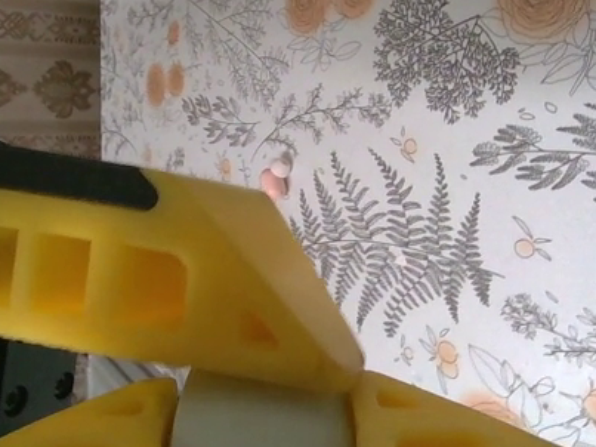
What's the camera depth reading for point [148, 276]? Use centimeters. 7.8 cm
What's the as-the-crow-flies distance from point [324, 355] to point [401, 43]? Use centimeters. 23.9 cm
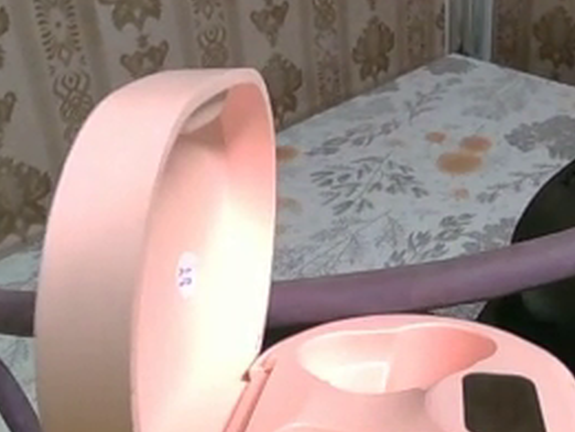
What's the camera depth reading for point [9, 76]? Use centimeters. 67.4 cm
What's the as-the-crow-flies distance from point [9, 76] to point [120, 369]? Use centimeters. 64.9 cm
